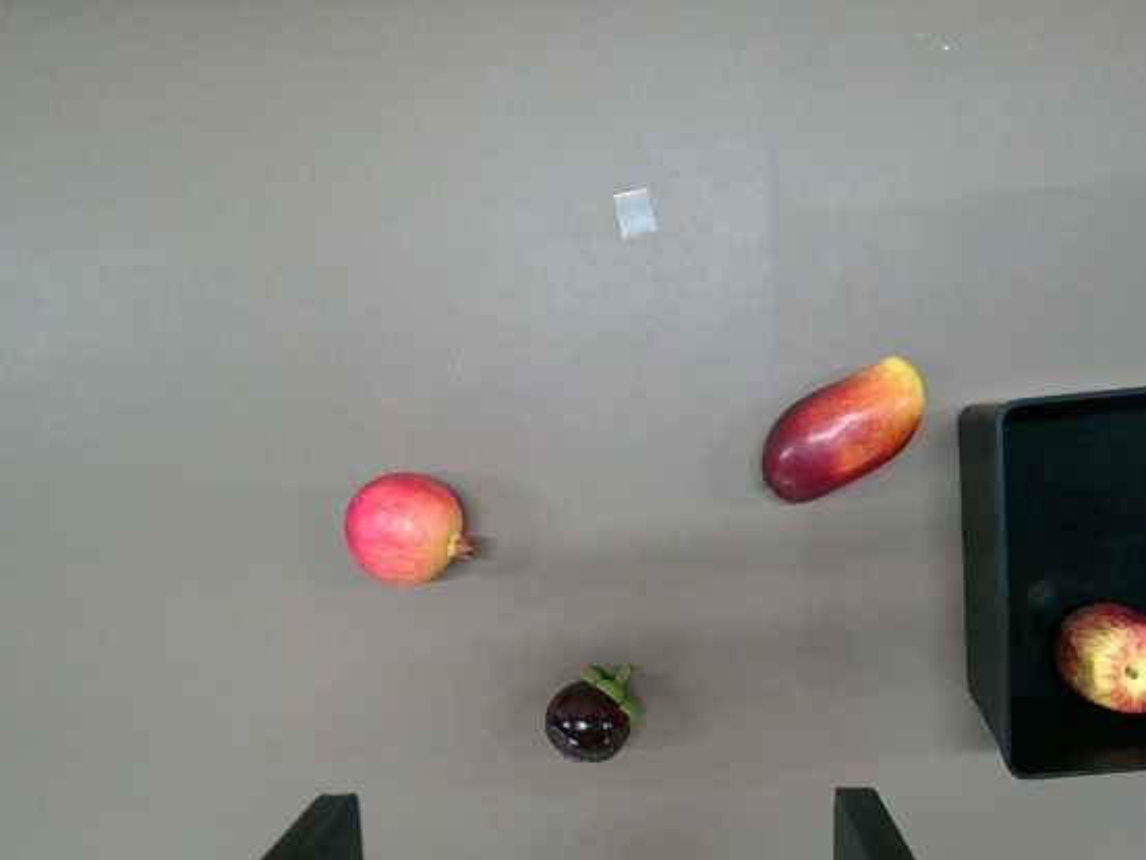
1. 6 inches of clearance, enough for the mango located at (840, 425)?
yes
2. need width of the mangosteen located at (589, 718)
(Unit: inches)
2.6 inches
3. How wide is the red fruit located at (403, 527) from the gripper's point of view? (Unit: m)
0.080 metres
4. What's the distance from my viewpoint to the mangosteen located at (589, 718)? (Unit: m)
0.562 metres
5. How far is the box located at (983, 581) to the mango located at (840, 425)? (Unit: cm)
14.1 centimetres
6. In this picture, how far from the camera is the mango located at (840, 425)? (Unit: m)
0.508 metres
